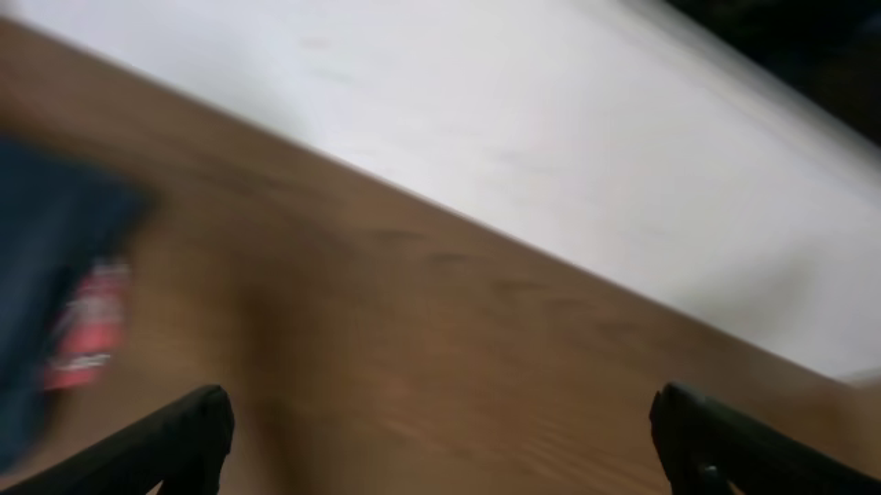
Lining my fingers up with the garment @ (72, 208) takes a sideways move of 285 millimetres to the left.
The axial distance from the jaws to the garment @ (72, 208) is 246 millimetres.
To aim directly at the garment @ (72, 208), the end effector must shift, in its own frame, down.
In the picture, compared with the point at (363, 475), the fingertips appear higher.
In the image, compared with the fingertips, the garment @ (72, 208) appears higher.
